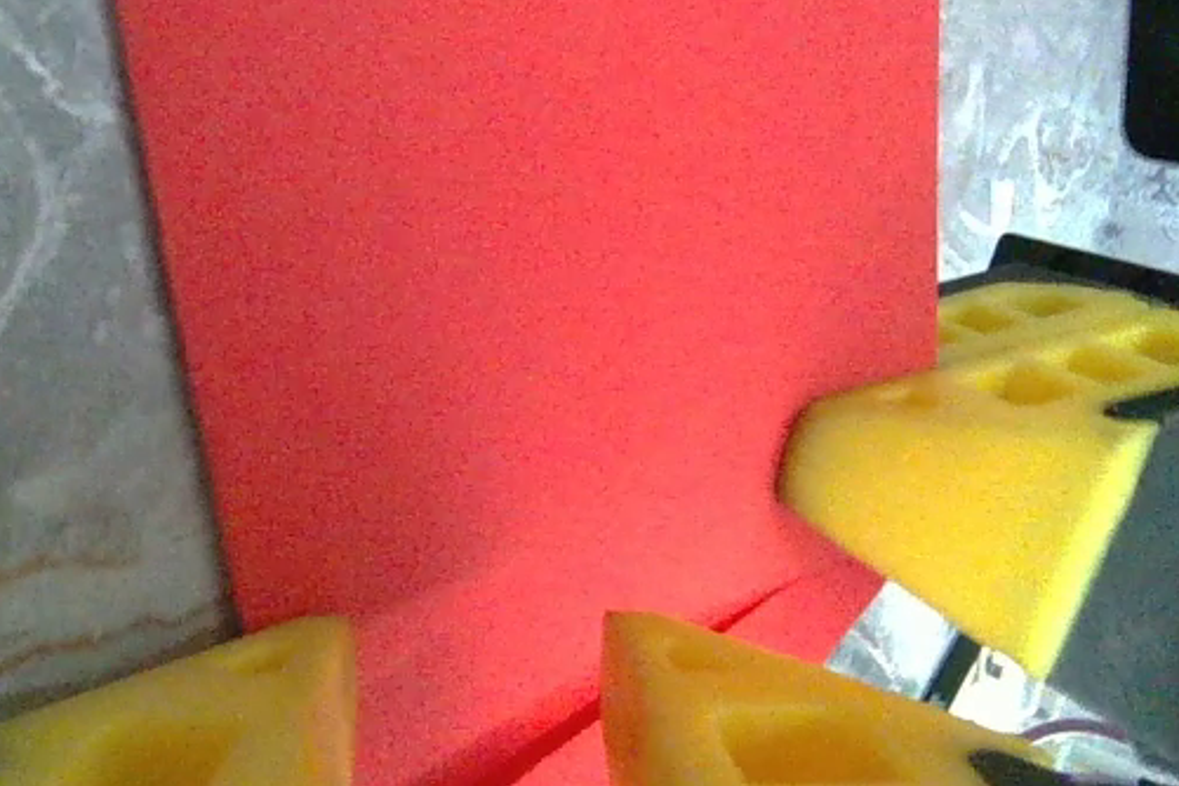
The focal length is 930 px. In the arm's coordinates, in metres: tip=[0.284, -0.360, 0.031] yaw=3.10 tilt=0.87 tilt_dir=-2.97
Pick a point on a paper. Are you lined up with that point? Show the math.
Paper: at (521, 222)
Going straight down, the gripper lands at: (420, 634)
Offset right in the picture ≈ 0.013 m
Offset up in the picture ≈ 0.043 m
Picture right, in the arm's axes = (cos(yaw), sin(yaw)) = (cos(3.10), sin(3.10)) = (-0.999, 0.042)
Picture up, in the arm's axes = (-sin(yaw), cos(yaw)) = (-0.042, -0.999)
Move = offset right × picture right + offset up × picture up = 0.013 × (-0.999, 0.042) + 0.043 × (-0.042, -0.999) = (-0.015, -0.042) m
Target = tip + move = (0.284, -0.360) + (-0.015, -0.042) = (0.269, -0.402) m
Distance to move = √((-0.015)² + (-0.042)²) = 0.045 m
Lined up (within 0.02 m)? 0.045 ≥ 0.02, so no
